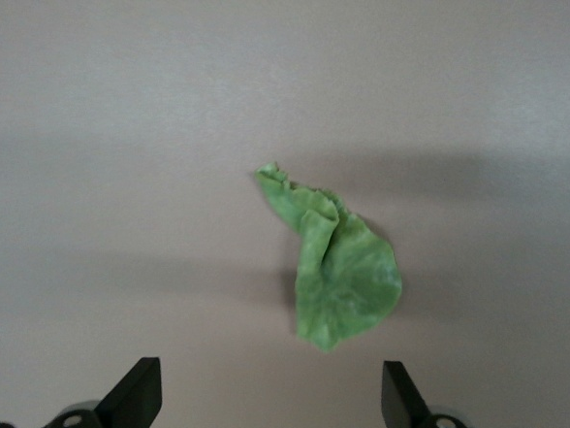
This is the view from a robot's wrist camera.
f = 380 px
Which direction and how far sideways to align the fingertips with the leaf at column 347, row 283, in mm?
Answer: 49 mm to the right
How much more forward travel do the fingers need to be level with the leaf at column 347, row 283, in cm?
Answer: 12.3 cm
